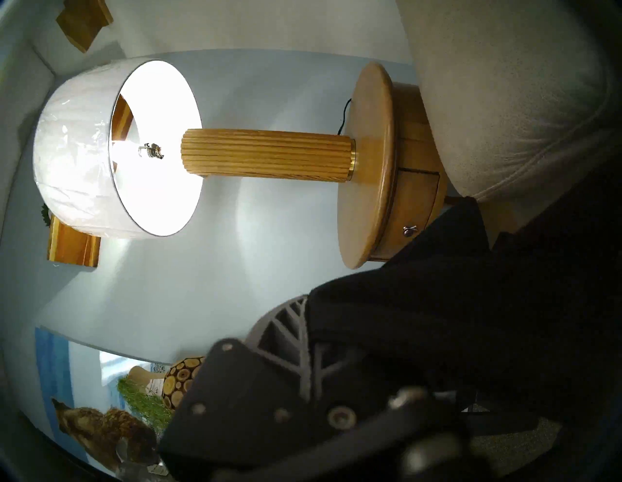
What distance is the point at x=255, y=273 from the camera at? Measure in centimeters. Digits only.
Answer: 89
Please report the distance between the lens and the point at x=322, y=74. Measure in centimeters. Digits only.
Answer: 110
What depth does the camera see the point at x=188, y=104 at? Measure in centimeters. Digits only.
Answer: 69
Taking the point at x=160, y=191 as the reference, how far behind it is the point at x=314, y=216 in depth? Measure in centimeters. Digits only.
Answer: 19
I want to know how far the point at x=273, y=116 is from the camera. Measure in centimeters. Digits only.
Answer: 104
